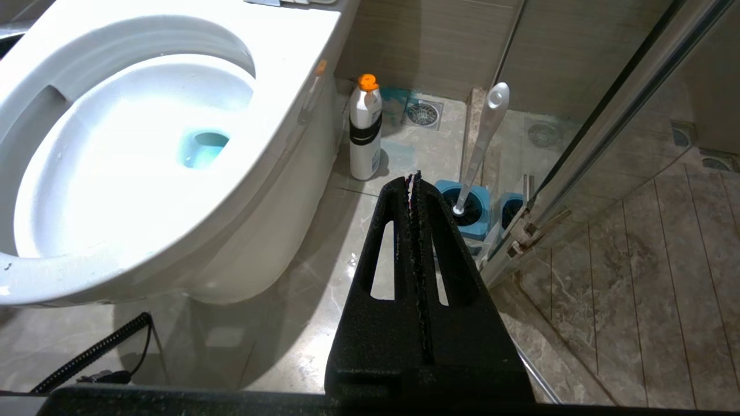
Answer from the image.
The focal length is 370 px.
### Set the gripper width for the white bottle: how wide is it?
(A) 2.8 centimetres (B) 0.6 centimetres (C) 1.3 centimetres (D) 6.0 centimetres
(D) 6.0 centimetres

